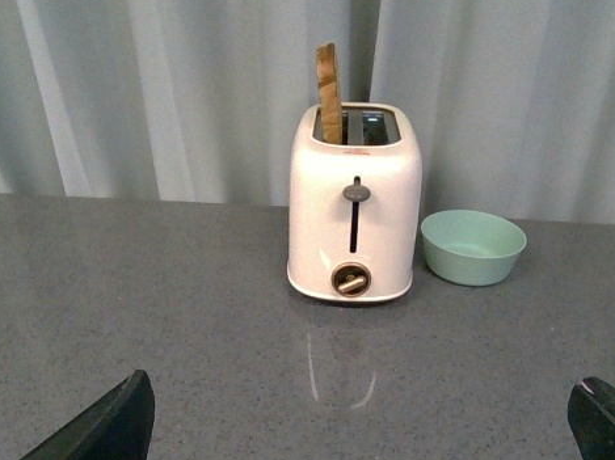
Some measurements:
The cream toaster: how far in front of the fingers, along the direction the hand points?
Answer:
359 mm
